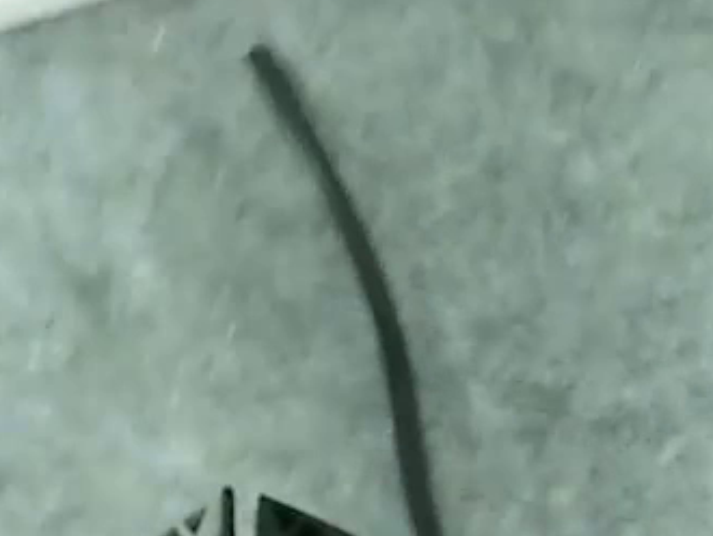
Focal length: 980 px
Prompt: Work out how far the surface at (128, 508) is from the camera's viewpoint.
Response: 16.8 centimetres

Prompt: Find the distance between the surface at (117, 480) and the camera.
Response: 16.7 centimetres

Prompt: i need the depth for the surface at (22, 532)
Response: 16.7 centimetres

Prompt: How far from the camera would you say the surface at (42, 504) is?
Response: 16.7 centimetres

